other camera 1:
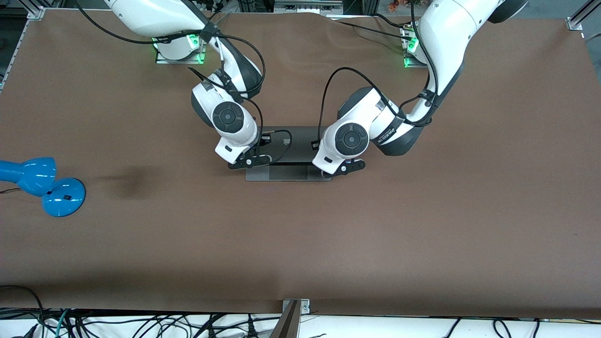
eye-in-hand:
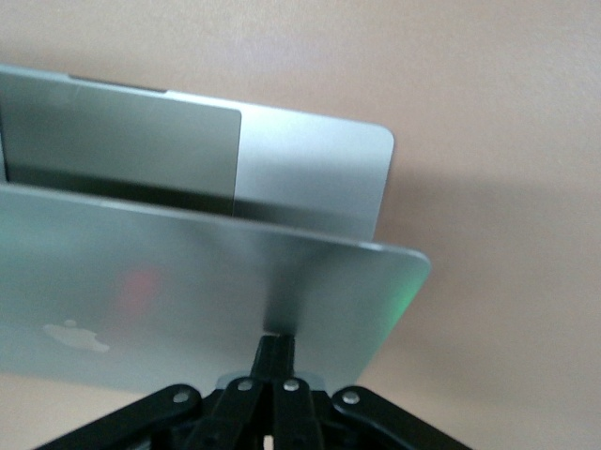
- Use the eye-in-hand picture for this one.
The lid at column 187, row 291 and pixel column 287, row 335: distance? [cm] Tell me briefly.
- Looks like 4.7 centimeters.
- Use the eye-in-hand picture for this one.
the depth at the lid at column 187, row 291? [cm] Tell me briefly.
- Estimated at 14.5 centimeters.
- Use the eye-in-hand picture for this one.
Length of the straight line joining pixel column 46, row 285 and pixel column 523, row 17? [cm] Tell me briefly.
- Roughly 25.8 centimeters.
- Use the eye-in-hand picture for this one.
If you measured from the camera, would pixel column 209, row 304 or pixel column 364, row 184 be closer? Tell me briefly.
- Pixel column 209, row 304 is closest.
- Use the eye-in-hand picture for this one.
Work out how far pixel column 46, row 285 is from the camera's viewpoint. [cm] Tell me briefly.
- 14.9 centimeters.
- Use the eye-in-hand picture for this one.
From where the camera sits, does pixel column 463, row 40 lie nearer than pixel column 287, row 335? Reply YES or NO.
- NO.
